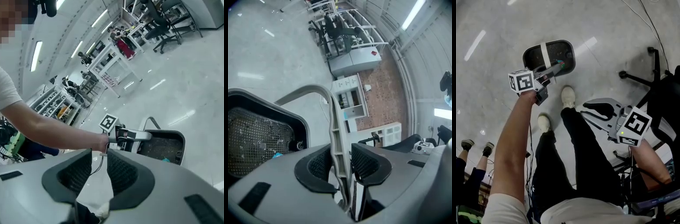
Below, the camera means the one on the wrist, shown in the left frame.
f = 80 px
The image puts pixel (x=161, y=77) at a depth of 92 centimetres.
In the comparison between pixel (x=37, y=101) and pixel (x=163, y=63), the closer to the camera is pixel (x=163, y=63).
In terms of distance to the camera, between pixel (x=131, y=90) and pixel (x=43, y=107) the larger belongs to pixel (x=43, y=107).
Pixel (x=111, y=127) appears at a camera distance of 27 centimetres.
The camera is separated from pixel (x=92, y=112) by 212 centimetres.
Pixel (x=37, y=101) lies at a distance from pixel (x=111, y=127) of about 352 centimetres.
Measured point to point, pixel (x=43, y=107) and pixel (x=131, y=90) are 303 centimetres apart.
